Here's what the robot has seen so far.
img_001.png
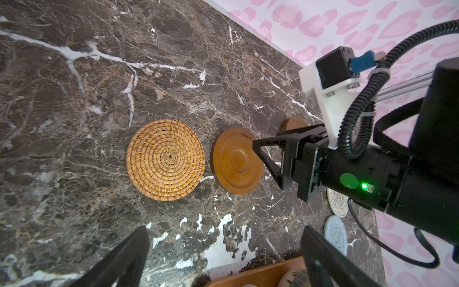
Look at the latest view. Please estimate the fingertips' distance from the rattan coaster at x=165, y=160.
~15.2 centimetres
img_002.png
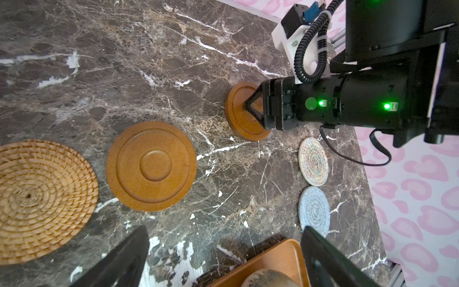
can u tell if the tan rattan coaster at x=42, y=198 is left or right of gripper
left
